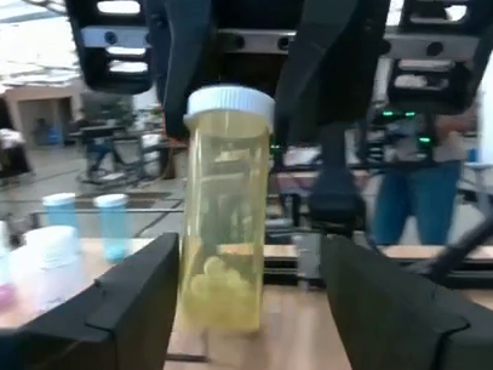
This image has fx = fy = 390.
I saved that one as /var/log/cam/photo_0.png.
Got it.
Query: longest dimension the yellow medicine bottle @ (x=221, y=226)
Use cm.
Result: Approximately 6.7 cm.
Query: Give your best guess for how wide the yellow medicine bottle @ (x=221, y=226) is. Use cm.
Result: It measures about 2.1 cm.
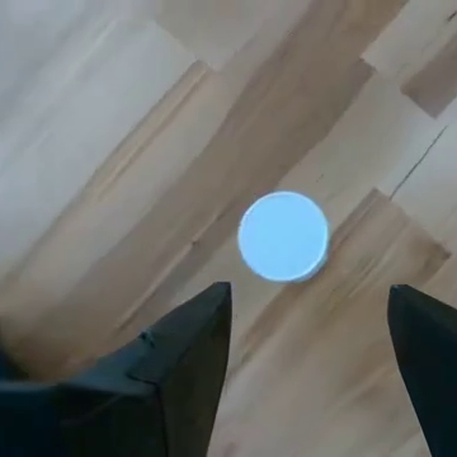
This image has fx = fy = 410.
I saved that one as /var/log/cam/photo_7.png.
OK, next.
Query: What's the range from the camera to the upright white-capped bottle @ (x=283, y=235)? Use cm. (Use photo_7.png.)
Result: I'd estimate 12.2 cm.
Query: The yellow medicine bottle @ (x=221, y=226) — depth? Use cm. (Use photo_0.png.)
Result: Around 10.2 cm.
